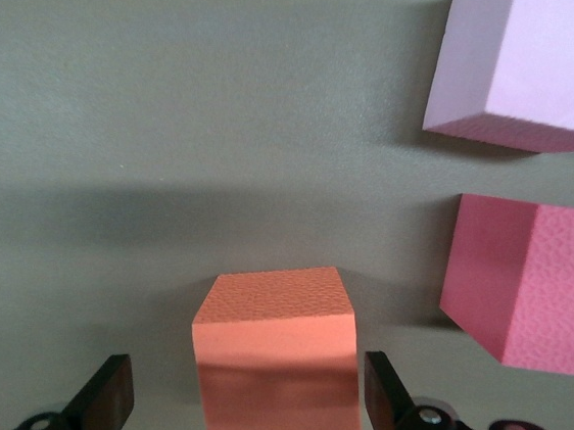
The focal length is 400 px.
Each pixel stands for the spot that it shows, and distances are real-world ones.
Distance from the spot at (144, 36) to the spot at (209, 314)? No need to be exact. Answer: 13 centimeters
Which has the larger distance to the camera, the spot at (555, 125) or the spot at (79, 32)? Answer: The spot at (79, 32) is the more distant one.
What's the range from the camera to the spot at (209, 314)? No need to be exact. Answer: 15 centimeters from the camera.
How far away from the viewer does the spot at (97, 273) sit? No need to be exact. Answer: Close to 20 centimeters.
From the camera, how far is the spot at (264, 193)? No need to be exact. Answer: About 19 centimeters.
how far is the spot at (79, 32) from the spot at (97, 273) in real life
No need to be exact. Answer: It's about 12 centimeters.
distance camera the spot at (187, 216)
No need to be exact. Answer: Approximately 20 centimeters.
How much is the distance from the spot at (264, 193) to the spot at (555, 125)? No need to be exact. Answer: Just about 12 centimeters.
